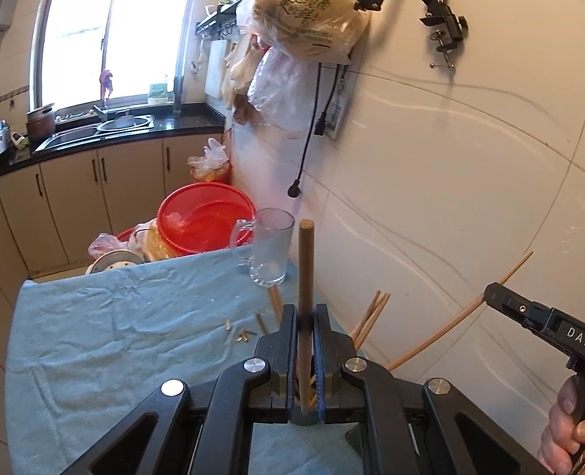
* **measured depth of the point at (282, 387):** 7.1 centimeters.
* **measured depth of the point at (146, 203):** 136.0 centimeters.
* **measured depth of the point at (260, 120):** 93.8 centimeters.
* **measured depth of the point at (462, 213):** 35.9 centimeters.
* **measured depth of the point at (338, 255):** 66.9 centimeters.
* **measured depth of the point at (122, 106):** 140.7 centimeters.
